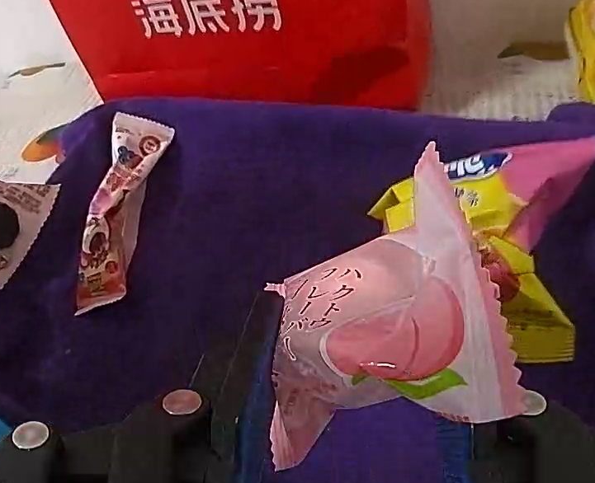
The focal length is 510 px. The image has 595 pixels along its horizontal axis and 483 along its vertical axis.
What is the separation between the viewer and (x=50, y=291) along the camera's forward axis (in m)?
0.267

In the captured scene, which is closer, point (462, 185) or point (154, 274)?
point (462, 185)

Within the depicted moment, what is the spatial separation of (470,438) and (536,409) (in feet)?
0.042

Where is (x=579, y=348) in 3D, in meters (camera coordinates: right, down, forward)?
(0.112, 0.047, 0.181)

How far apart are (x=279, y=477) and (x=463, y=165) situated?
14.2cm

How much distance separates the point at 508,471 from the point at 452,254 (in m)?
0.039

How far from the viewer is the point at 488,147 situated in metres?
0.230

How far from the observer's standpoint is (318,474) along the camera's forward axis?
182 mm

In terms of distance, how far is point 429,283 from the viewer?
0.088m

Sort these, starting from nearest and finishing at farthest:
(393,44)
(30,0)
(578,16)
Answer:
(393,44)
(578,16)
(30,0)

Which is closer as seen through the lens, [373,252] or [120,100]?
[373,252]

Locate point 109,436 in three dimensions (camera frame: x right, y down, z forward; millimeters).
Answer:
(-33, 34, 79)

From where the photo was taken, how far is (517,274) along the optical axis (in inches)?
6.57

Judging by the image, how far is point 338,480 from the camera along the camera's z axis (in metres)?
0.178

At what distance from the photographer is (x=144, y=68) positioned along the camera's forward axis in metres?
0.306

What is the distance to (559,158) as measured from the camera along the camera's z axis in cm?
17.3

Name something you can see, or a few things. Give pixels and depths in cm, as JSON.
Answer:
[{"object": "pink peach snack packet", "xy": [393, 318], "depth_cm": 8.9}]

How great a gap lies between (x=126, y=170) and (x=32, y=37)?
0.990 feet
